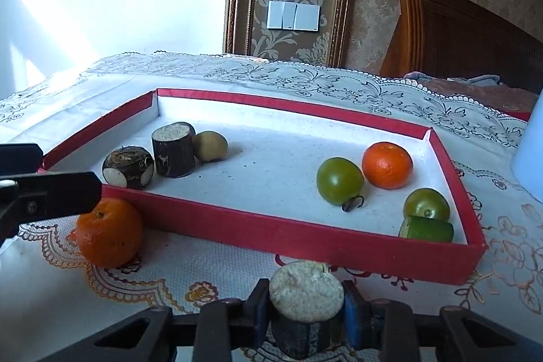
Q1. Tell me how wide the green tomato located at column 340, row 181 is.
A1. 33 mm

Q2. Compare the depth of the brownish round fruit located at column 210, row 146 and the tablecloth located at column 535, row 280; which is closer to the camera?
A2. The tablecloth

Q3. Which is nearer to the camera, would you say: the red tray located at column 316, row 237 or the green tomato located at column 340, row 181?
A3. The red tray

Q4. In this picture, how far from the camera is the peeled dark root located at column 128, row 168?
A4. 215 mm

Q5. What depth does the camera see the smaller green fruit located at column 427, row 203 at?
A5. 209 mm

